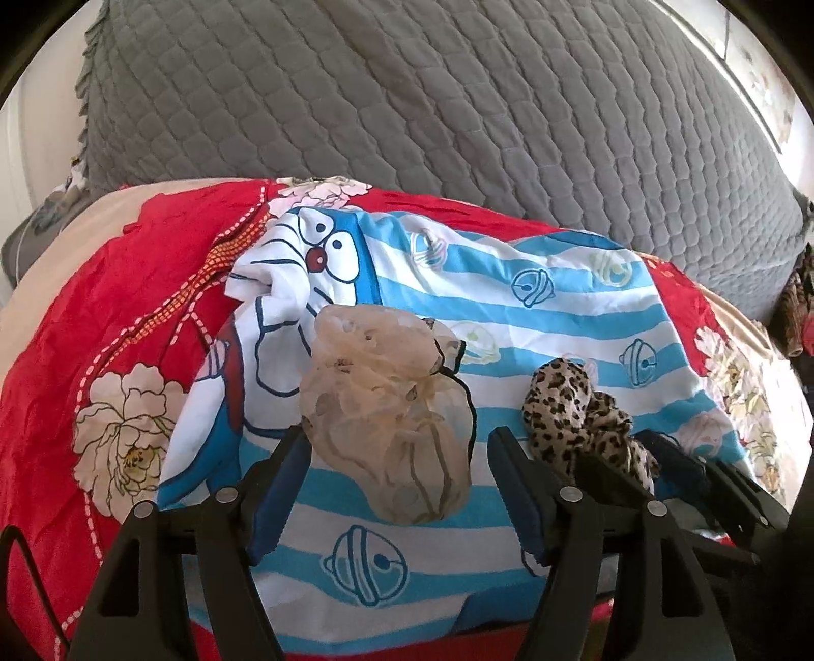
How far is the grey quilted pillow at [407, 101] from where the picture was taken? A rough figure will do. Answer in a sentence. The distance between the lens and the grey quilted pillow at [407, 101] is 312 millimetres.
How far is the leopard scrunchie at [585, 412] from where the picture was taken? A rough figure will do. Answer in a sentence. The distance between the lens and the leopard scrunchie at [585, 412] is 151 millimetres.
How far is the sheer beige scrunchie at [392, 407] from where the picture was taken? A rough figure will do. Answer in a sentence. The distance between the lens and the sheer beige scrunchie at [392, 407] is 105 millimetres.
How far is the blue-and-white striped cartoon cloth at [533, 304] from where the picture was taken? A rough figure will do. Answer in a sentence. The distance between the lens and the blue-and-white striped cartoon cloth at [533, 304] is 224 millimetres.
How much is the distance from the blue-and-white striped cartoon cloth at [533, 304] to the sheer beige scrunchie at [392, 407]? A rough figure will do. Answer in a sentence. A straight line from the blue-and-white striped cartoon cloth at [533, 304] to the sheer beige scrunchie at [392, 407] would be 167 millimetres long.
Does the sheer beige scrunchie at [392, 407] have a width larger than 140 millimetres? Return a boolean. False
